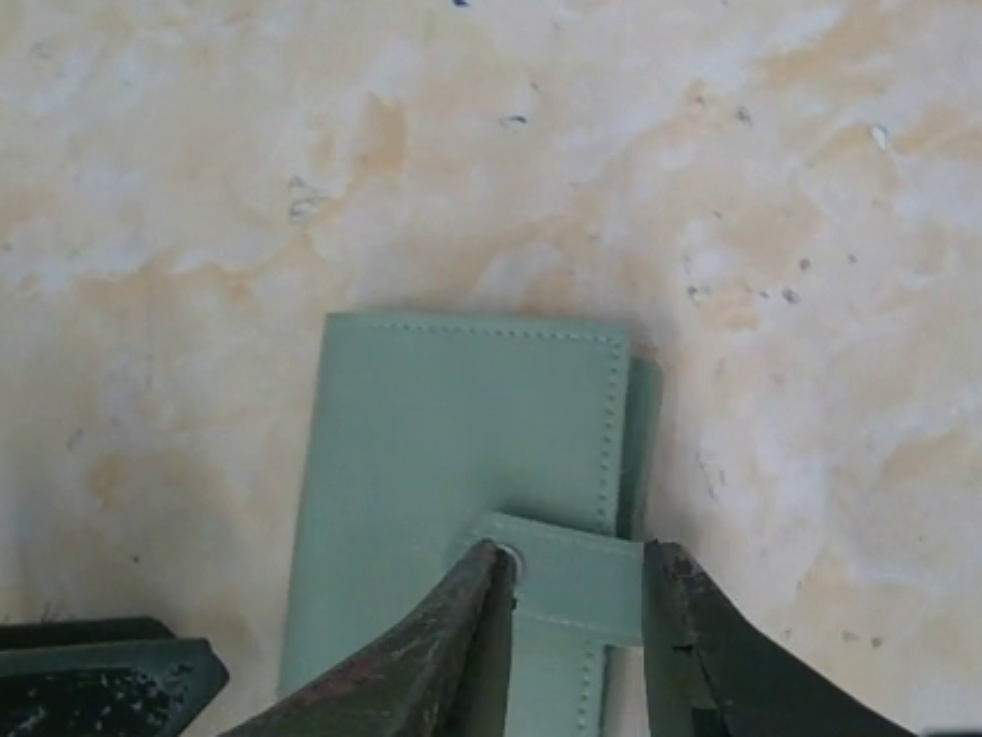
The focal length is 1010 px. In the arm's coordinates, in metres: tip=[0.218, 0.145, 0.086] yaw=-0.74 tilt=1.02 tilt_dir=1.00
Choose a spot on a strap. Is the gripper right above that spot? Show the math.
Strap: pixel (575, 566)
Where the gripper would land: (679, 557)
Error right in the picture ≈ -0.017 m
Error up in the picture ≈ -0.002 m
Picture right, in the arm's axes = (cos(yaw), sin(yaw)) = (cos(-0.74), sin(-0.74)) = (0.738, -0.674)
Picture up, in the arm's axes = (-sin(yaw), cos(yaw)) = (0.674, 0.738)
Move = error right × picture right + error up × picture up = -0.017 × (0.738, -0.674) + (-0.002) × (0.674, 0.738) = (-0.014, 0.010) m
Target = tip + move = (0.218, 0.145) + (-0.014, 0.010) = (0.204, 0.155) m
Distance to move = √((-0.014)² + 0.010²) = 0.017 m
Lined up (within 0.02 m)? 0.017 < 0.02, so yes
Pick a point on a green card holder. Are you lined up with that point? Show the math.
Green card holder: pixel (480, 413)
Where the gripper would land: (679, 557)
Error right in the picture ≈ -0.040 m
Error up in the picture ≈ 0.030 m
Picture right, in the arm's axes = (cos(yaw), sin(yaw)) = (cos(-0.74), sin(-0.74)) = (0.738, -0.674)
Picture up, in the arm's axes = (-sin(yaw), cos(yaw)) = (0.674, 0.738)
Move = error right × picture right + error up × picture up = -0.040 × (0.738, -0.674) + 0.030 × (0.674, 0.738) = (-0.009, 0.049) m
Target = tip + move = (0.218, 0.145) + (-0.009, 0.049) = (0.209, 0.194) m
Distance to move = √((-0.009)² + 0.049²) = 0.050 m
Lined up (within 0.02 m)? 0.050 ≥ 0.02, so no
